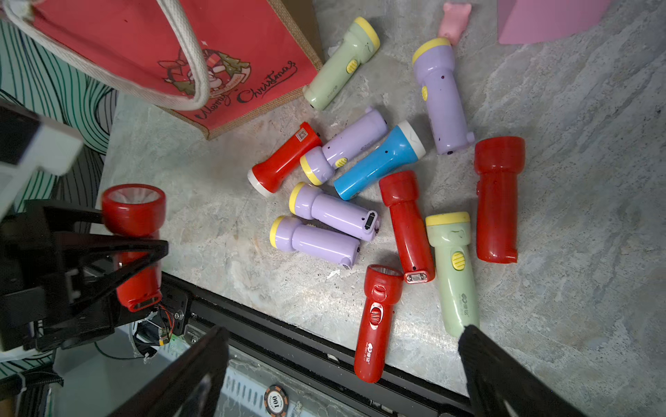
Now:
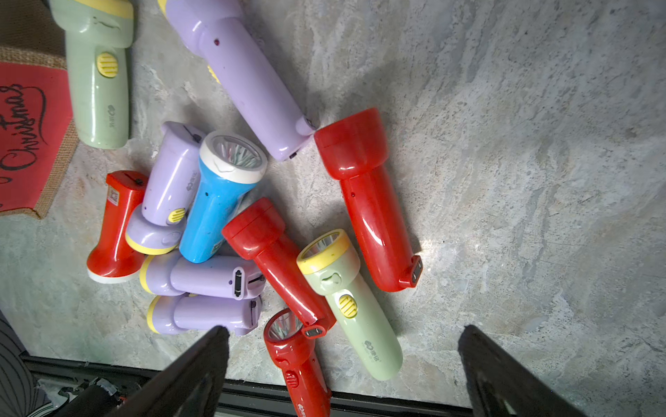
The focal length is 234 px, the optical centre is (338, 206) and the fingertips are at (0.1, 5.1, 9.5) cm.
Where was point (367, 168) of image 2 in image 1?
[511, 170]
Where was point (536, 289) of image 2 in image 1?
[602, 311]
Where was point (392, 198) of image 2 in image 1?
[515, 199]
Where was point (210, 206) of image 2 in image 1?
[384, 159]
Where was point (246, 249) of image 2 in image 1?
[392, 196]
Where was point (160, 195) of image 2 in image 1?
[345, 143]
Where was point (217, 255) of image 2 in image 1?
[352, 201]
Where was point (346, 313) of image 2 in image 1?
[456, 265]
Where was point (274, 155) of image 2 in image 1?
[439, 147]
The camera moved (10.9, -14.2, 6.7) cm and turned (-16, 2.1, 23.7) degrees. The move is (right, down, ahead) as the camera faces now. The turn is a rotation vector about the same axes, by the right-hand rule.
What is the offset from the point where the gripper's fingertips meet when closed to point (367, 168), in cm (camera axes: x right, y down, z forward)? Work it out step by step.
In image 1: (511, 170)
Lens distortion: small
Corrected for the turn = (511, 170) rotated by (16, -2.1, -23.7) degrees = (474, 27)
Parallax in y = 27 - 168 = -141 px
Pixels from centre = 27 - 206 = -179 px
Depth = (focal length * move down - pixels from centre * move ahead) / parallax = (234 * (-14.2) - (-179) * 6.7) / (-141) = (-3322.8 - (-1199.3)) / (-141) = -2123.5 / (-141) = 15.1 cm
Right of the camera ≈ 1.9 cm
Down from the camera ≈ -2.2 cm
Offset = (right, down, depth) - fingertips = (1.9, -2.2, 15.1) - (0.1, 5.1, 9.5) = (1.8, -7.3, 5.6) cm
Would the fingertips close on that exact spot? no
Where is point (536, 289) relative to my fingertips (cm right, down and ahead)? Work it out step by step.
In image 1: (602, 311)
Lens distortion: small
Corrected for the turn = (602, 311) rotated by (16, -2.1, -23.7) degrees = (584, 136)
Parallax in y = 136 - 289 = -153 px
Pixels from centre = 136 - 206 = -70 px
Depth = (focal length * move down - pixels from centre * move ahead) / parallax = (234 * (-14.2) - (-70) * 6.7) / (-153) = (-3322.8 - (-469)) / (-153) = -2853.8 / (-153) = 18.7 cm
Right of the camera ≈ 15.8 cm
Down from the camera ≈ 6.2 cm
Offset = (right, down, depth) - fingertips = (15.8, 6.2, 18.7) - (0.1, 5.1, 9.5) = (15.7, 1.1, 9.2) cm
Would the fingertips close on that exact spot? no
